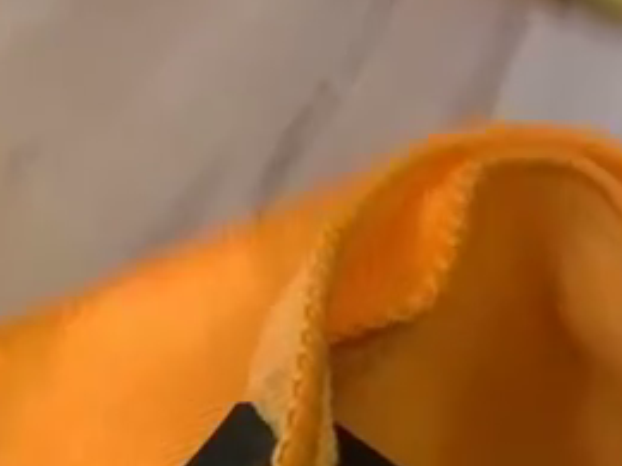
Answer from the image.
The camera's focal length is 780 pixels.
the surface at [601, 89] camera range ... 28.5cm
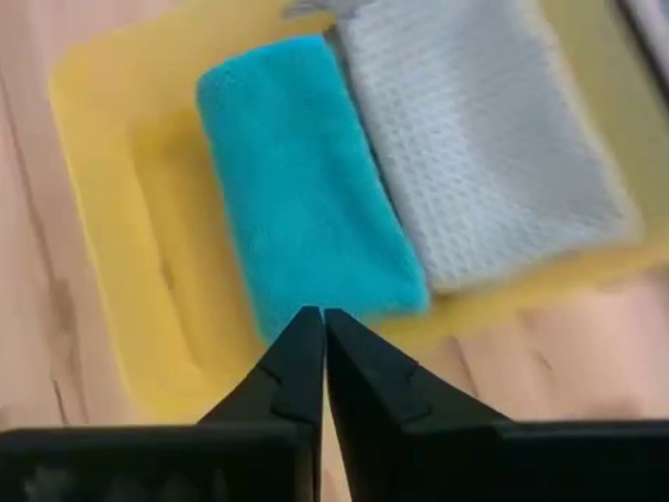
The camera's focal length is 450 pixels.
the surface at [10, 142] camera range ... 27.2cm
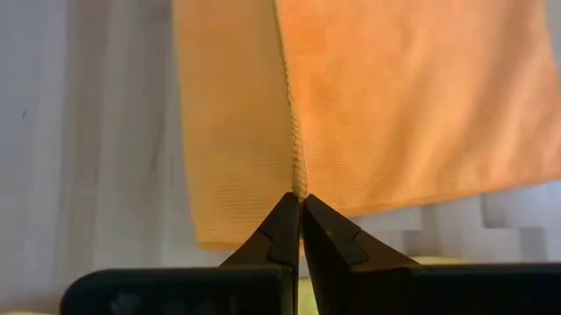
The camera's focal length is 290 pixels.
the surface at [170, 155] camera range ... 19.4cm
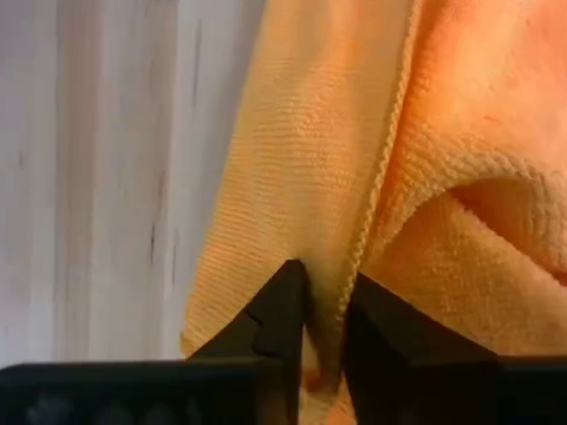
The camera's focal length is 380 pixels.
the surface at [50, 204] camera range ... 19.6cm
